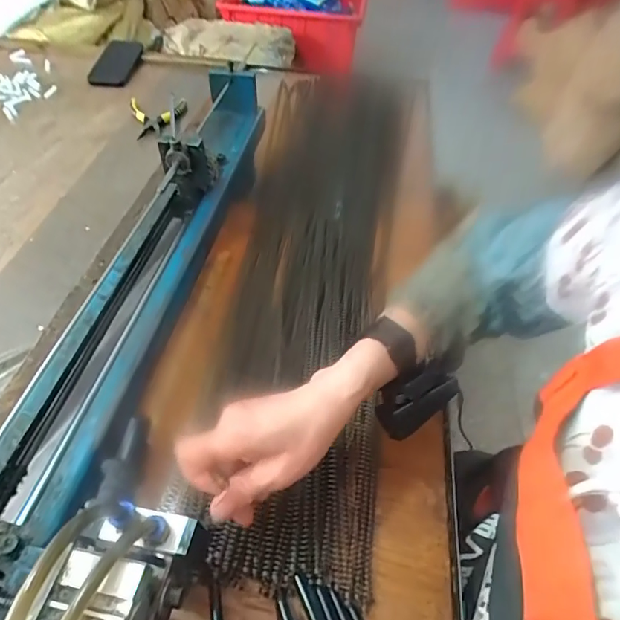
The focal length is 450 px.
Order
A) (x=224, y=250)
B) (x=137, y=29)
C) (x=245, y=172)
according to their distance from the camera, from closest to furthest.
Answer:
(x=224, y=250)
(x=245, y=172)
(x=137, y=29)

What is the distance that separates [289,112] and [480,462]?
2.895ft

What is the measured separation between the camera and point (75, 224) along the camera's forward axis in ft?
2.139

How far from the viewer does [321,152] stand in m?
1.150

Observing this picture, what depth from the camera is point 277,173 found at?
1217 millimetres

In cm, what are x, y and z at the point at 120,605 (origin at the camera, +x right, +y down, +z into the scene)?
(-9.4, 14.6, 22.0)

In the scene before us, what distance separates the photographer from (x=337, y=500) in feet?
1.313

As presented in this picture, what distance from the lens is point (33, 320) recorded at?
1.772 ft

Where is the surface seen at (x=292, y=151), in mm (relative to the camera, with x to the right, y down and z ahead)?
(-46, -415, 1166)

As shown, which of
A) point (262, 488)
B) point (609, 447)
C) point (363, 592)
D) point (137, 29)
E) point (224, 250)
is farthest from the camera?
point (137, 29)

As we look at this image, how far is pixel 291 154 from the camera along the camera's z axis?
3.853 feet

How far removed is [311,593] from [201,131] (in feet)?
2.099

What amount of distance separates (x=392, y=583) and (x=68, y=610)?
9.73 inches

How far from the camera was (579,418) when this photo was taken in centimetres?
23.8

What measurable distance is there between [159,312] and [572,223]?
36.7 cm

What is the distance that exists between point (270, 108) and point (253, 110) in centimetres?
42.3

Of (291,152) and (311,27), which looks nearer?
(291,152)

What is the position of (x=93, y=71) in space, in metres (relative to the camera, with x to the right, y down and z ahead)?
(-0.467, -0.513, 0.959)

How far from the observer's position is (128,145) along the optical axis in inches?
31.17

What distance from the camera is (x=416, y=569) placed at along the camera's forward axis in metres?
0.369

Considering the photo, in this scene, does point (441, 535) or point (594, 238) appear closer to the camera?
point (594, 238)

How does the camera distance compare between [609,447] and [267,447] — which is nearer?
[609,447]

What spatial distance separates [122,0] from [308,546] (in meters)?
2.382
